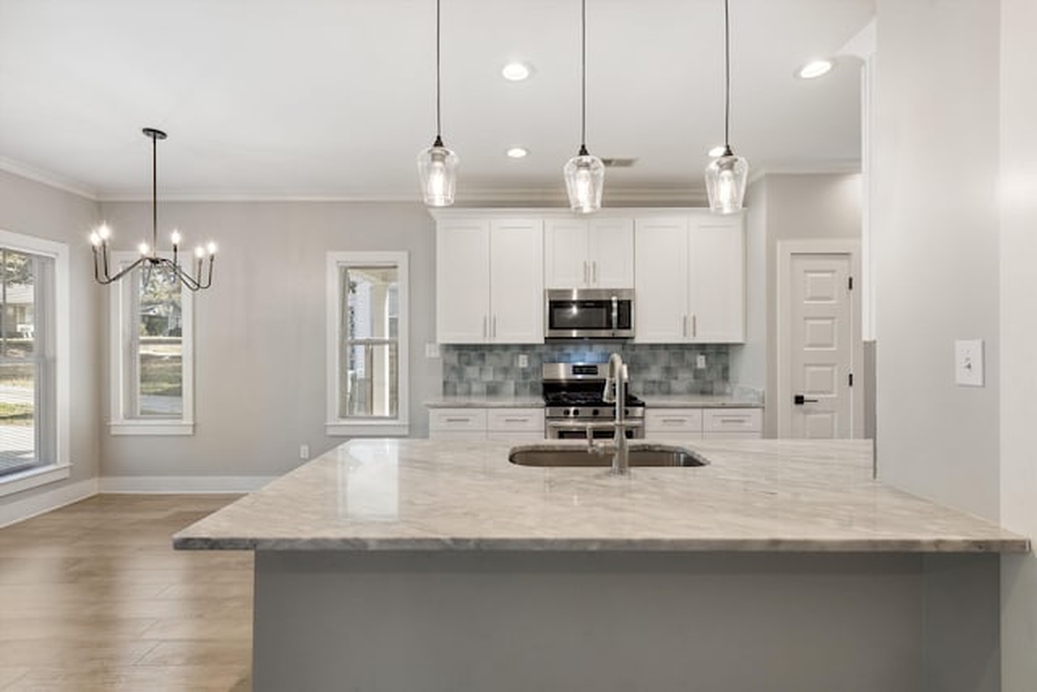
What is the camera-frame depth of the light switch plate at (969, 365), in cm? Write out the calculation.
Edge pixels: (969, 339), (969, 386)
Real span across the view: about 11.2 cm
Apparent span = 386 - 339 = 47 px
Focal length: about 560 px
Depth = focal length * real span / apparent span = 560 * 11.2 / 47 = 133.4 cm
